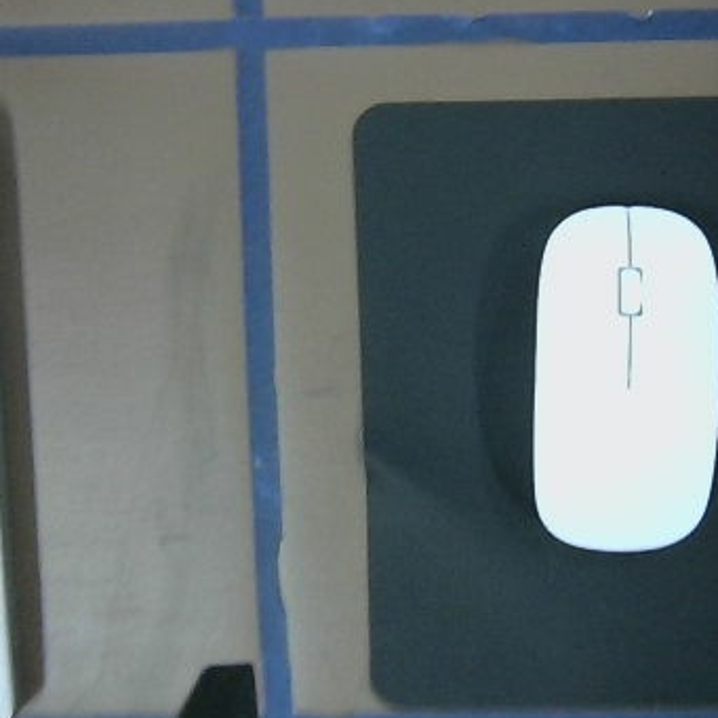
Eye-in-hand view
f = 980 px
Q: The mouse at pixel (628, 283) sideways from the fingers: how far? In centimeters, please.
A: right by 3.5
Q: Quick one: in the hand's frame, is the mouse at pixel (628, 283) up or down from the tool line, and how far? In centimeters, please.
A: up by 5.5
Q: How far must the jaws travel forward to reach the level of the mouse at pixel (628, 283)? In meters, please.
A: 0.153
